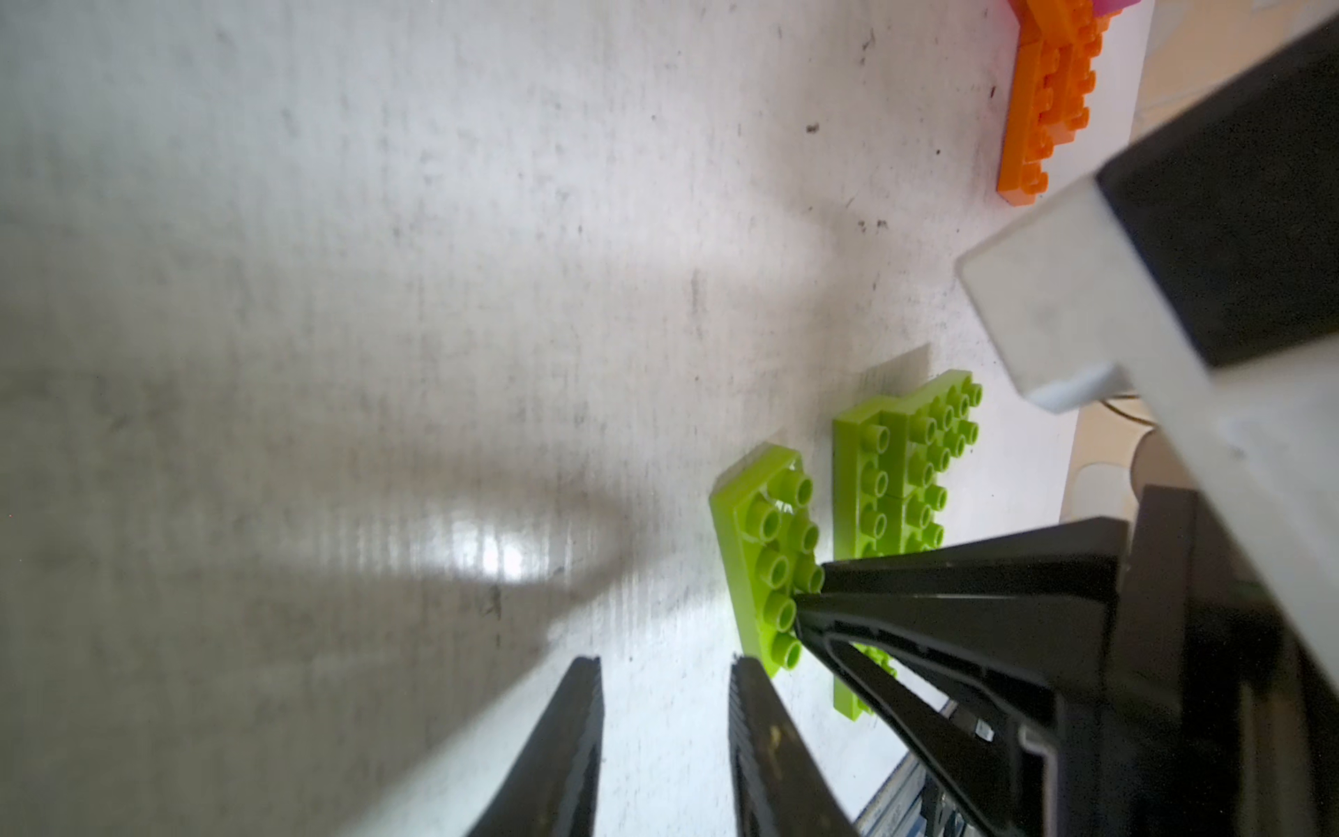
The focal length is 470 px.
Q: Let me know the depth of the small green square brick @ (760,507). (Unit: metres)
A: approximately 0.128 metres
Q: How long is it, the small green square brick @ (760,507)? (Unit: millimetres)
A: approximately 63 millimetres
